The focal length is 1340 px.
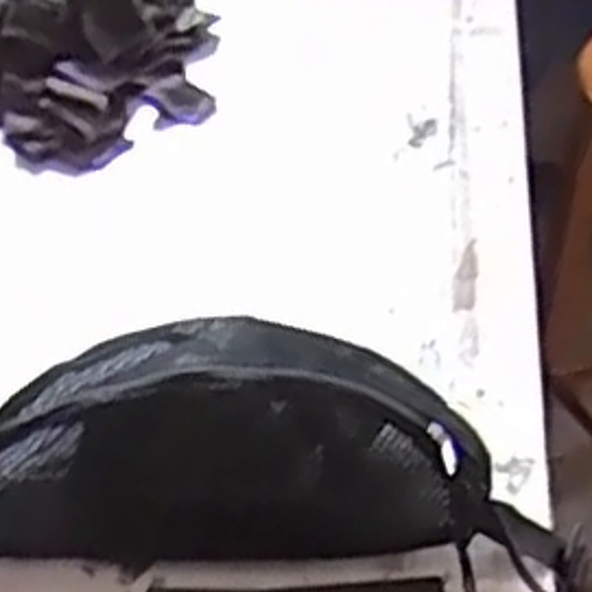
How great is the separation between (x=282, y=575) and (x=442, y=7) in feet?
2.082

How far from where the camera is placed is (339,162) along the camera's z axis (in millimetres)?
987

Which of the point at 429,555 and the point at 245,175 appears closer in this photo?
the point at 429,555

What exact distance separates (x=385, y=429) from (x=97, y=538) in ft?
0.547

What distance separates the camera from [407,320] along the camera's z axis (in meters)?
0.847

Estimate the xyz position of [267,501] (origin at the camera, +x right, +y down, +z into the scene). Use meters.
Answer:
(-0.015, 0.106, 0.687)

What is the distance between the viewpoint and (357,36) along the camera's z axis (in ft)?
3.719

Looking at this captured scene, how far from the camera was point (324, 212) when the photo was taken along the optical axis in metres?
0.945

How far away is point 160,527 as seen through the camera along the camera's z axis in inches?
27.52

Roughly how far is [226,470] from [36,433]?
0.102 meters

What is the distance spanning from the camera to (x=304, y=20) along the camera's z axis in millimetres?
1156

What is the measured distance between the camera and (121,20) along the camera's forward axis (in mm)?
1082

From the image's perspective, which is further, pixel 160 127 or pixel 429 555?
pixel 160 127

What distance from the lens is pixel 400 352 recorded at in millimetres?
836

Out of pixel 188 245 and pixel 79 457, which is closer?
pixel 79 457

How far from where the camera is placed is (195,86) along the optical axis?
106.0cm

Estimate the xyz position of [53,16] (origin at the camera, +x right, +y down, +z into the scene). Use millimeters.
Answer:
(-193, -222, 1072)

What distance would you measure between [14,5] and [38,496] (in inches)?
20.75

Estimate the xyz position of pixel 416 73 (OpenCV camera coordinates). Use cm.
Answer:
(9.4, -17.4, 105.4)

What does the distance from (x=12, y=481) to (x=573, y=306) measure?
95.7cm

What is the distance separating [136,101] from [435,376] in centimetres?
38.3
